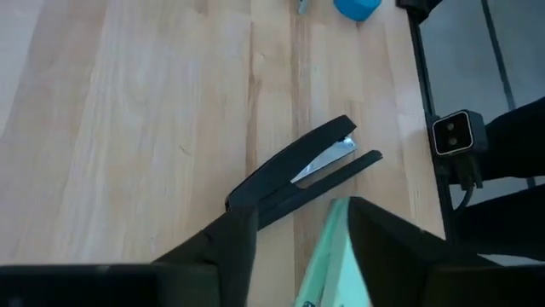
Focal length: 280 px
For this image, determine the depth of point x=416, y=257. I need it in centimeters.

6.2cm

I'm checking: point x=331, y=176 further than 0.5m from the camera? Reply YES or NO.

NO

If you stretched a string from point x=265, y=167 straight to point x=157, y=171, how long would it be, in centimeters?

9.0cm

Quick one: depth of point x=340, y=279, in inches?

7.9in

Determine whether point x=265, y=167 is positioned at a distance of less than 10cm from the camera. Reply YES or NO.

NO

